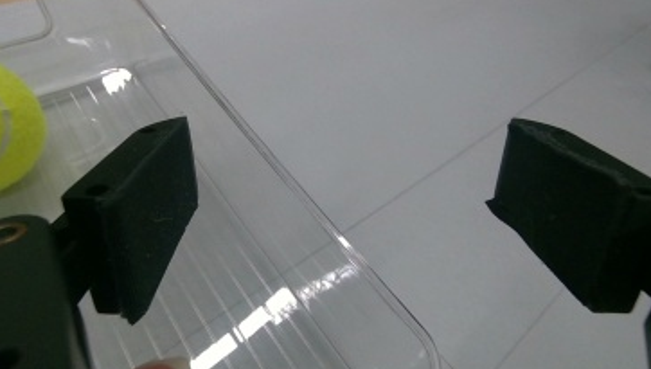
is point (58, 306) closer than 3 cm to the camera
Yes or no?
No.
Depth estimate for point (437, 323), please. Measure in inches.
Approximately 7.2 in.
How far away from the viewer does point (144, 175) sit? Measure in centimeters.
Approximately 7.8 cm.
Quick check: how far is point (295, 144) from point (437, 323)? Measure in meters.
Approximately 0.125 m.
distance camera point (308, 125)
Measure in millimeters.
Approximately 249 mm.
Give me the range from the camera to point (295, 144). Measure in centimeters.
Approximately 23.7 cm.
